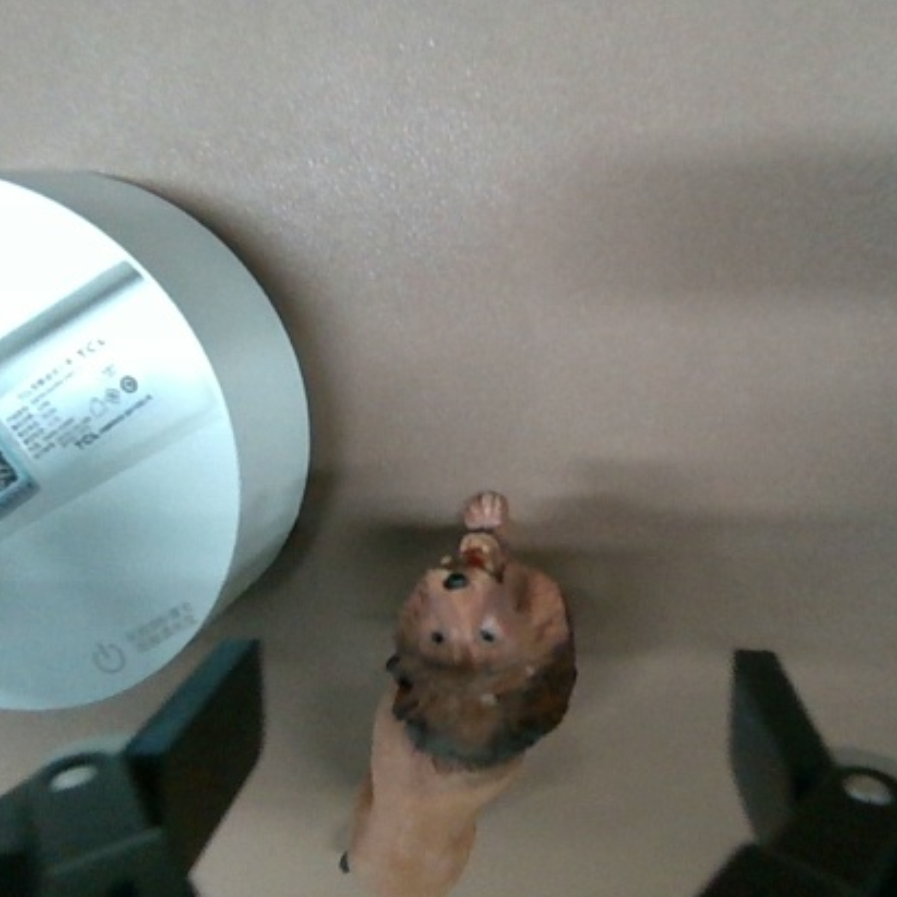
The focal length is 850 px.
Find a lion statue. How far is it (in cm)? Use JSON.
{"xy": [476, 692], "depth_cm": 13.3}
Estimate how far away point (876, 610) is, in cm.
19.4
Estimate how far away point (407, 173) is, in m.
0.184
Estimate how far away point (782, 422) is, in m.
0.187
